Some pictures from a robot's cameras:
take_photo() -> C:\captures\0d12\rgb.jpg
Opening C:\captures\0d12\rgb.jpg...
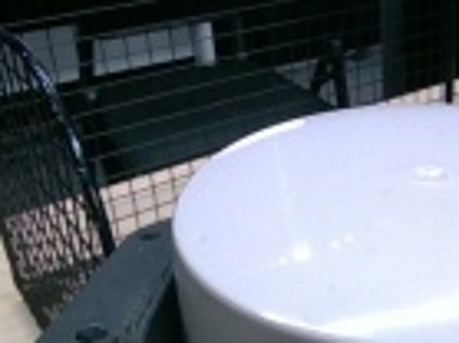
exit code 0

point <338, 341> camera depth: 5.2 cm
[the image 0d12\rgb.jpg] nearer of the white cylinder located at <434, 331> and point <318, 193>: the white cylinder located at <434, 331>
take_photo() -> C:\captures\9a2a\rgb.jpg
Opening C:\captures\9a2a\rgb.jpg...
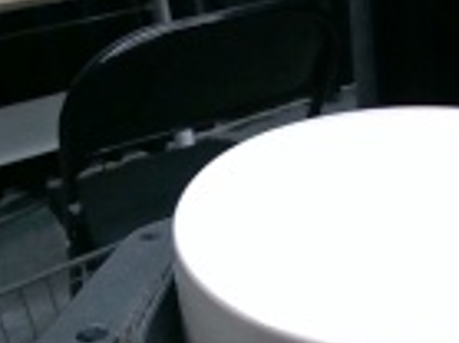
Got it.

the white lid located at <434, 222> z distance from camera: 6.7 cm
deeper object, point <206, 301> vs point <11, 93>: point <11, 93>
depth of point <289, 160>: 8.2 cm
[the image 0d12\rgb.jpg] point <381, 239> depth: 6.3 cm
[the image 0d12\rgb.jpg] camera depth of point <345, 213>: 6.8 cm
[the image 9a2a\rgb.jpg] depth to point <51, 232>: 222.1 cm
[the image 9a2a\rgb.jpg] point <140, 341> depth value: 7.3 cm
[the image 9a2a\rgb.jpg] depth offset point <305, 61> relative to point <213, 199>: 104.8 cm
